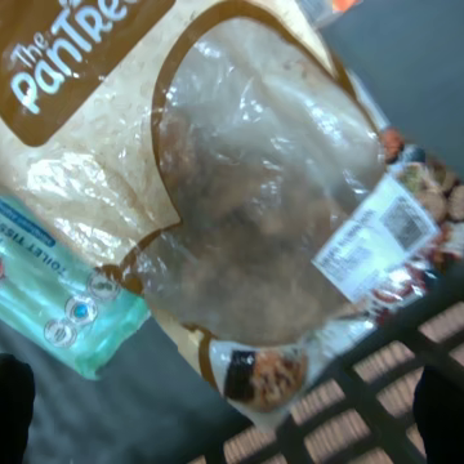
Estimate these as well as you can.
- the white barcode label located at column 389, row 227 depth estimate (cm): 17
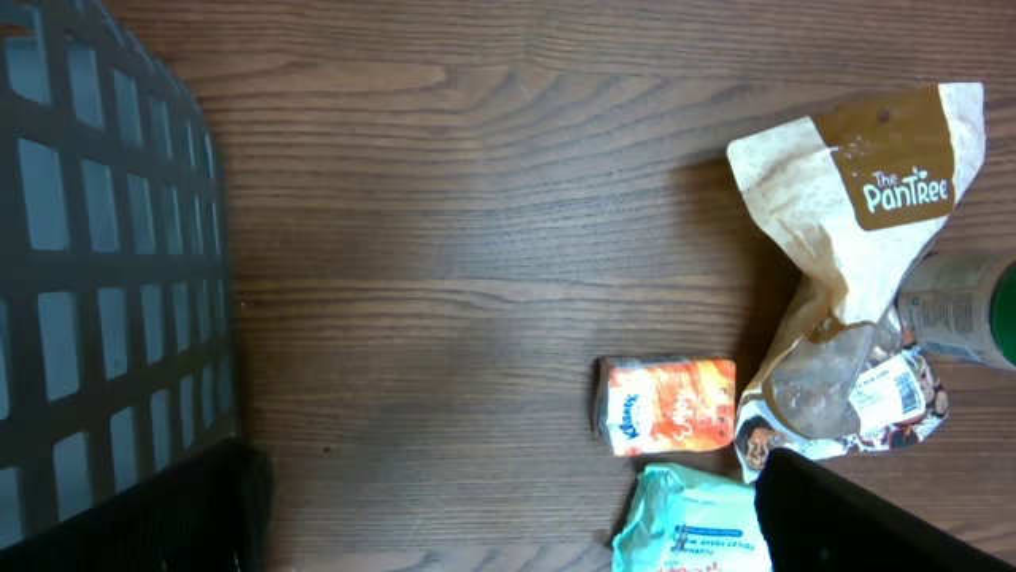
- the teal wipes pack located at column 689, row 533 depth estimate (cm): 29
